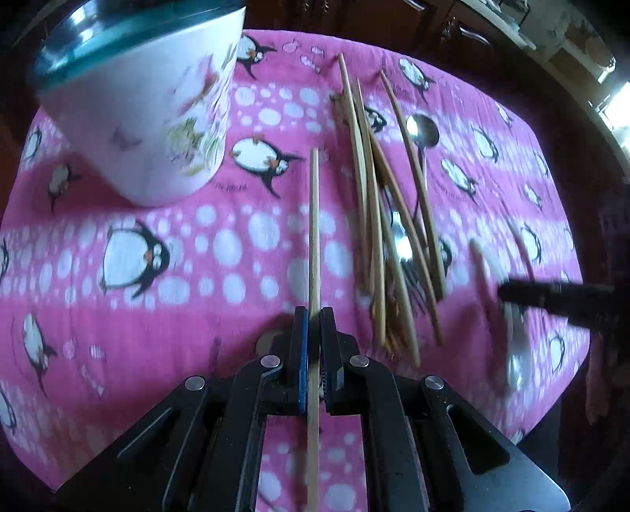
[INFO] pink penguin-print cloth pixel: <196, 315>
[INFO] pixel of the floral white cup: <149, 130>
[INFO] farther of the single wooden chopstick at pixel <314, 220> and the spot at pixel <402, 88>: The spot at pixel <402, 88>
